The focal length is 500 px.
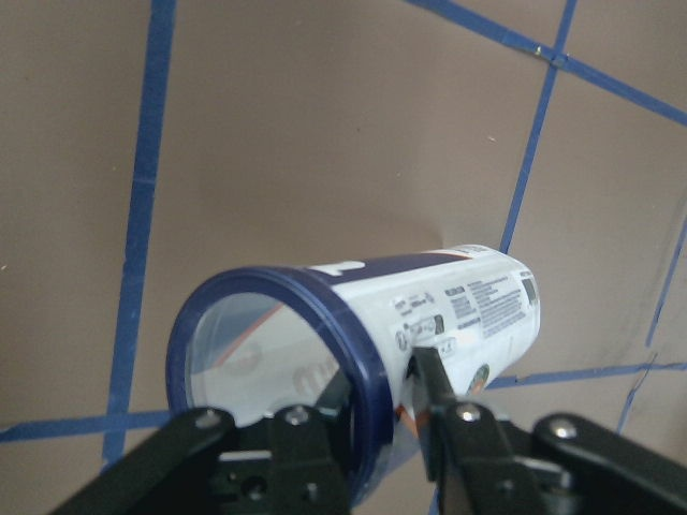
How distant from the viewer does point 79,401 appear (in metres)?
0.234

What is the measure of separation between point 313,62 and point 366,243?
0.102m

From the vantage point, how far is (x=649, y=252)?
45.2 cm

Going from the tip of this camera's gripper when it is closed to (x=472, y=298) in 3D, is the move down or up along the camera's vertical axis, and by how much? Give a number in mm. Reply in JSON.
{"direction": "up", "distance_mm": 22}

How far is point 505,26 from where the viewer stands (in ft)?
0.980

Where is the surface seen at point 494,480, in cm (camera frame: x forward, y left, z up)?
(8.4, -2.4, -3.8)

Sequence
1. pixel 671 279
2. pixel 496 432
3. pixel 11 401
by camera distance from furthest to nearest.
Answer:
pixel 671 279
pixel 11 401
pixel 496 432

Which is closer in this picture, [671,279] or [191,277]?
[191,277]

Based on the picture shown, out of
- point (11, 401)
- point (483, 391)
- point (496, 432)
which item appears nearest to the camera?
point (496, 432)

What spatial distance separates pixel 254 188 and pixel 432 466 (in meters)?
0.167

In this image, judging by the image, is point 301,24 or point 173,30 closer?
point 173,30

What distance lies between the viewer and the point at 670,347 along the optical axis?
1.724 ft

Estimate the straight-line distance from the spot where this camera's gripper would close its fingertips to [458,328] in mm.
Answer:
35

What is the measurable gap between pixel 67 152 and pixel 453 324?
16.8cm

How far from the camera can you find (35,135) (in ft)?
0.646

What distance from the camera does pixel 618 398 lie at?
0.498 metres

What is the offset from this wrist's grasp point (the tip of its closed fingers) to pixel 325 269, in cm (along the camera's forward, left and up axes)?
(0.1, 2.0, 3.4)

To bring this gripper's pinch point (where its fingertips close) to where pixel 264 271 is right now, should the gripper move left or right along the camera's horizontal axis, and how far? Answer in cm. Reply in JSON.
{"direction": "left", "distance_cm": 3.7}

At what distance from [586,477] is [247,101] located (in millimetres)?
202

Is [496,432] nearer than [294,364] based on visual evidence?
Yes

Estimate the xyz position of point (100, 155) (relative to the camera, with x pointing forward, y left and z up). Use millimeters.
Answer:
(210, 105, 42)

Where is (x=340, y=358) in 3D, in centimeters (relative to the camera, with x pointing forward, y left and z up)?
(13.2, 0.3, -2.7)

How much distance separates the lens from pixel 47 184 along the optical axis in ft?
0.667

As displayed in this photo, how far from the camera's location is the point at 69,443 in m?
0.237

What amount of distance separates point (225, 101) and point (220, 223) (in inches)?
2.26

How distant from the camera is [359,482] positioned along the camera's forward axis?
133 millimetres

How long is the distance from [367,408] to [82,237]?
15.5cm
